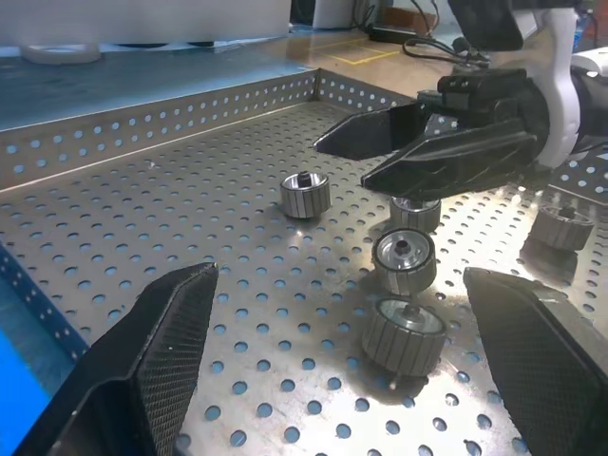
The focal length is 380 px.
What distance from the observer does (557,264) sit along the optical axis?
258 millimetres

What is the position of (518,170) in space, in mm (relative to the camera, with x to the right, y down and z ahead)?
(101, -28, 171)

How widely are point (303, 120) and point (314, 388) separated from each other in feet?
1.079

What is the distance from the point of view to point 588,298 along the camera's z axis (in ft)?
0.763

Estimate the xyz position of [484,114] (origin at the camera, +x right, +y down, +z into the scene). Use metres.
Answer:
(0.095, -0.060, 0.192)

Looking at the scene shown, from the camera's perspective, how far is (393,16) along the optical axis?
3.192 feet

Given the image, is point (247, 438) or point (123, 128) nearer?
point (247, 438)

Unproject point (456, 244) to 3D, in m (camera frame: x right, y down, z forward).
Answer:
(0.112, 0.011, 0.268)

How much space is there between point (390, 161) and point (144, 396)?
129 mm

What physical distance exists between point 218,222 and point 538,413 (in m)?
0.212

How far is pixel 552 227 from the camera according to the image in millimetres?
267

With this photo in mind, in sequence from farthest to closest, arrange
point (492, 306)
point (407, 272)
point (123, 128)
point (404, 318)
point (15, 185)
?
point (123, 128) > point (15, 185) > point (407, 272) > point (404, 318) > point (492, 306)

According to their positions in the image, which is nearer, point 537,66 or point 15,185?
point 537,66

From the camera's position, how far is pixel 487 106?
191 millimetres

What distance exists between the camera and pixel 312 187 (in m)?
0.256

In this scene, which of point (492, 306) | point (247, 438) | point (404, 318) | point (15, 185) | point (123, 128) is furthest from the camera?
point (123, 128)

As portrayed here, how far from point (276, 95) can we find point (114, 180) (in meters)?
0.227

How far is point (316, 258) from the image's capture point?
0.234m

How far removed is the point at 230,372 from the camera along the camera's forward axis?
16.4 cm

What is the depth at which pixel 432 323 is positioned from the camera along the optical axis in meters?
0.173

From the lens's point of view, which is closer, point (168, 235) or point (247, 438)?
point (247, 438)

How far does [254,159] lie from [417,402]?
0.790 feet

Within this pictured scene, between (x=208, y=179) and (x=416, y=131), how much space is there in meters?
0.162
